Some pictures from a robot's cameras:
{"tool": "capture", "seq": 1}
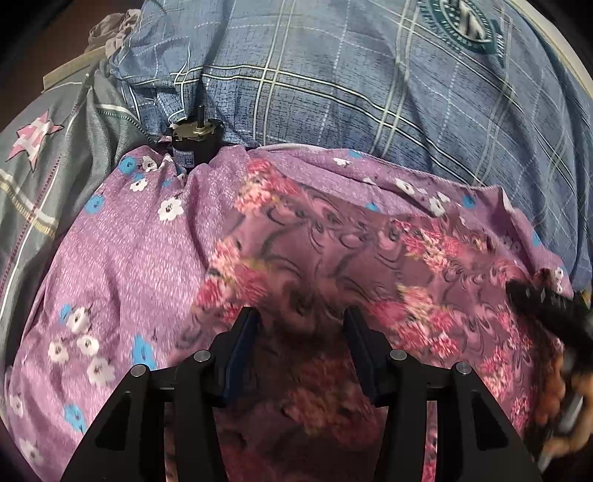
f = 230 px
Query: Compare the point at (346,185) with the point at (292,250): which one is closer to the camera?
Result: the point at (292,250)
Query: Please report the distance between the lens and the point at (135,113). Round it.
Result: 20 centimeters
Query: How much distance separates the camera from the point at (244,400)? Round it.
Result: 9 centimeters
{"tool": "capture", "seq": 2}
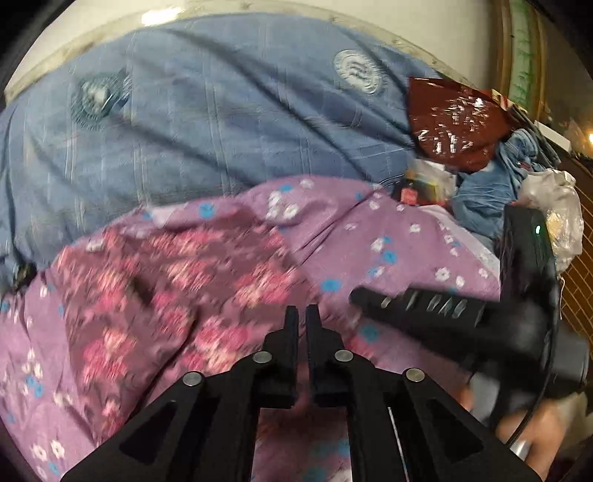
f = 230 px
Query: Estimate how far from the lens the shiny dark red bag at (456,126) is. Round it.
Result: 43 centimeters
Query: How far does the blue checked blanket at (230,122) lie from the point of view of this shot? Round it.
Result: 35 centimeters
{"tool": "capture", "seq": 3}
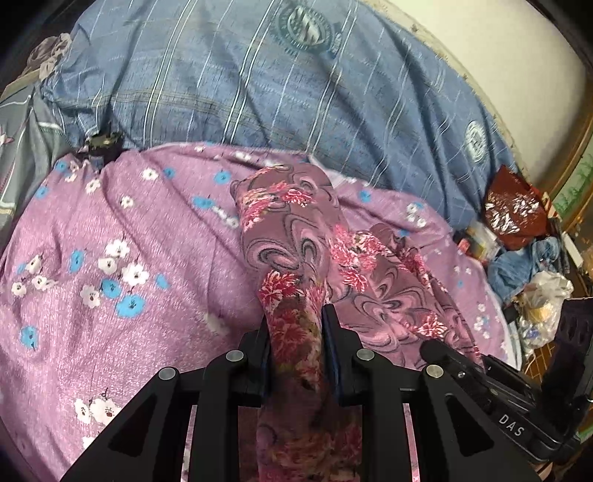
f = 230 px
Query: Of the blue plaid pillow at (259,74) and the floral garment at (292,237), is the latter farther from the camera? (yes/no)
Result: no
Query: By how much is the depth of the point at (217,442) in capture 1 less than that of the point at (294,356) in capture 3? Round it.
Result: 4 centimeters
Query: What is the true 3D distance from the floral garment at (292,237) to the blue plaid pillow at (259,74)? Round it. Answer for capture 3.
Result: 37 centimeters
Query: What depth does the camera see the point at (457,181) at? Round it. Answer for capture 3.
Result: 59 centimeters
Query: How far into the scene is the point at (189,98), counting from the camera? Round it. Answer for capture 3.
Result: 30 centimeters
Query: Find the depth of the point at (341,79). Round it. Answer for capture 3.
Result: 36 centimeters
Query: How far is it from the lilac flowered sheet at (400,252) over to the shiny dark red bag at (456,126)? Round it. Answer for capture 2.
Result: 45 centimeters
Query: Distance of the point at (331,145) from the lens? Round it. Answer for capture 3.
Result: 44 centimeters
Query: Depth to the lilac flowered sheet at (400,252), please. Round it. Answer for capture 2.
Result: 31 centimeters
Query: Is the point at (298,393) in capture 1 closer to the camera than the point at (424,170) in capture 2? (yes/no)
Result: yes
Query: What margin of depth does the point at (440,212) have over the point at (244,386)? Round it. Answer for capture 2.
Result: 36 centimeters
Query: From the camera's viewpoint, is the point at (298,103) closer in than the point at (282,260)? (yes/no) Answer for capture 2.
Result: no
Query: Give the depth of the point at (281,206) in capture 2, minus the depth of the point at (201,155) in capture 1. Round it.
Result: 12 centimeters
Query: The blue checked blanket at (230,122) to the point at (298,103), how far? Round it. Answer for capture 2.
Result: 14 centimeters
